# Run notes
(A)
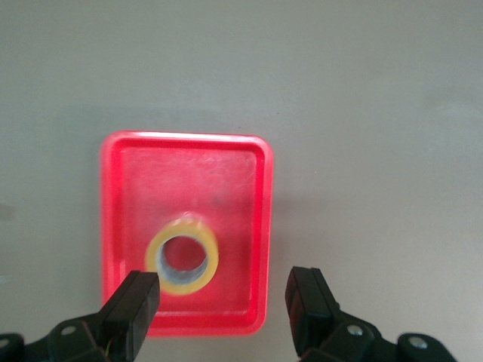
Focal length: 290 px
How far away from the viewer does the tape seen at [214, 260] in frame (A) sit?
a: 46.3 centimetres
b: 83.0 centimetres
a

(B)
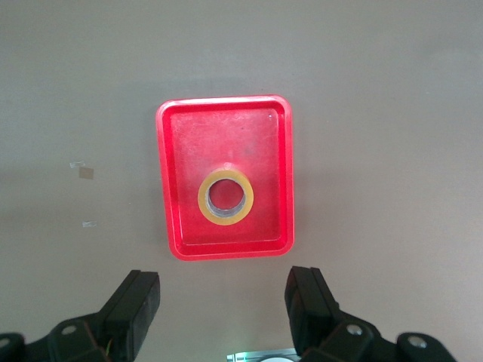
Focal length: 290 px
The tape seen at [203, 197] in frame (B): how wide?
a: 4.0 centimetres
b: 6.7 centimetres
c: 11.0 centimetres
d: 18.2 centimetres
c

